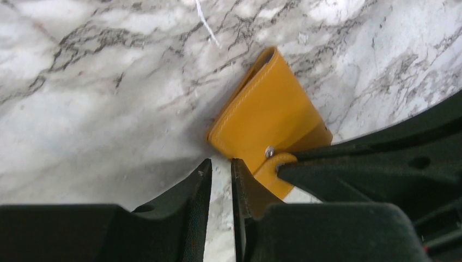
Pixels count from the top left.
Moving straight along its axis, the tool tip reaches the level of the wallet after 23 millimeters.
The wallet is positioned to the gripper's right.
